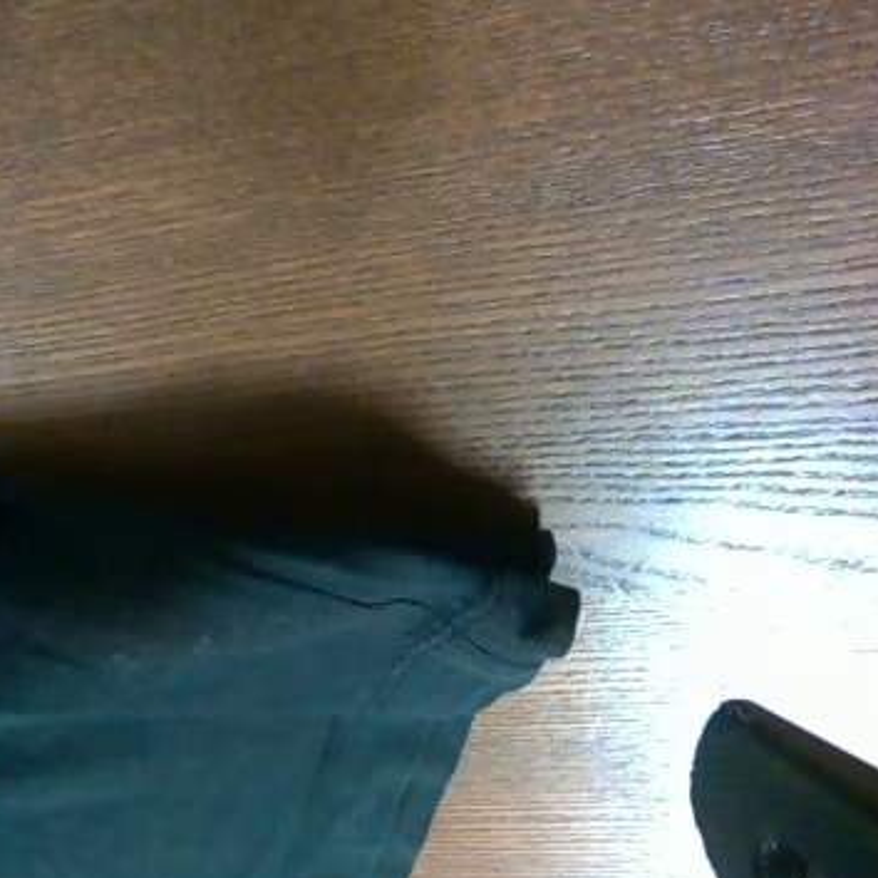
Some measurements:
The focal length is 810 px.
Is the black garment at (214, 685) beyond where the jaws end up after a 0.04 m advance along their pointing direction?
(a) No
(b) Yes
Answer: b
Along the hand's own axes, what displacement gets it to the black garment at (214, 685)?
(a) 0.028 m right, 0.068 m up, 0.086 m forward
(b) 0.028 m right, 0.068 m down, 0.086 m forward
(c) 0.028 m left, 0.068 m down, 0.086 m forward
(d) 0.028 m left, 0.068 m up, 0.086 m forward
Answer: c
